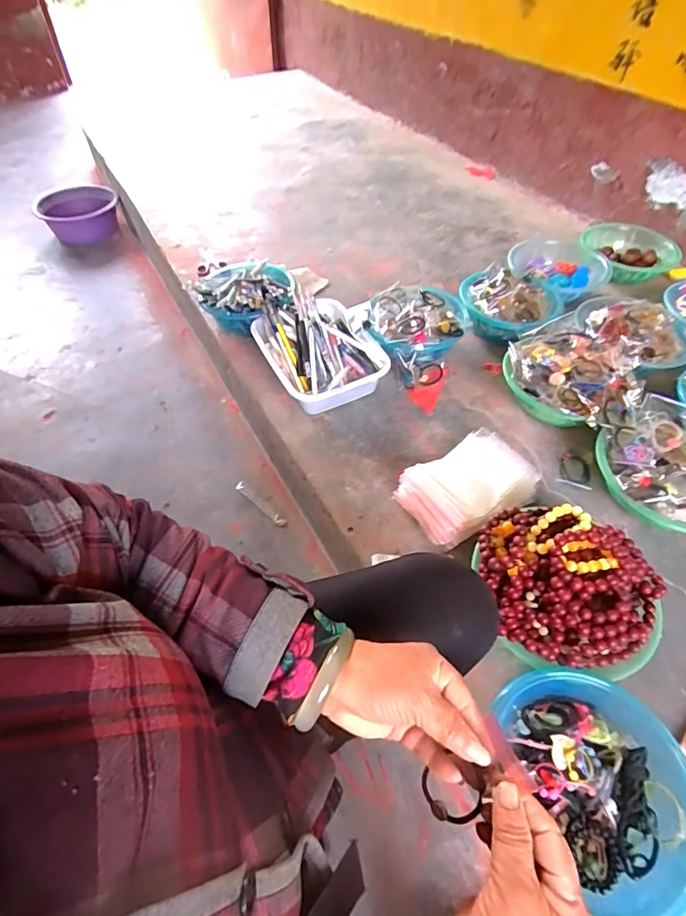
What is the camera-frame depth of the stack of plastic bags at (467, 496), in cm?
75.9
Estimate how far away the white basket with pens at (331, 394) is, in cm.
93.6
